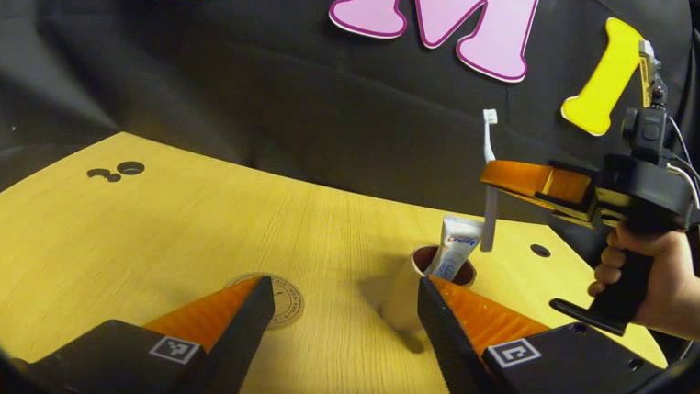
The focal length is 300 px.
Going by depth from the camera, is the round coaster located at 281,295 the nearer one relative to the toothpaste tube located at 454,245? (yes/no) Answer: no
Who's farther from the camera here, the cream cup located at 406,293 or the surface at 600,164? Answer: That's the surface at 600,164.
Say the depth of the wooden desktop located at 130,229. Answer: The wooden desktop located at 130,229 sits about 31.3 cm away.
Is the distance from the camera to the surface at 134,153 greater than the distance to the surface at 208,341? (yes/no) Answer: yes
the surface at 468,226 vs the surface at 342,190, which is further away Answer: The surface at 342,190 is the farther one.
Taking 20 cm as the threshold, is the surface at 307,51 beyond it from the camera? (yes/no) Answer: yes
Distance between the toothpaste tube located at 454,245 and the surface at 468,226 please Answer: roughly 2.5 cm
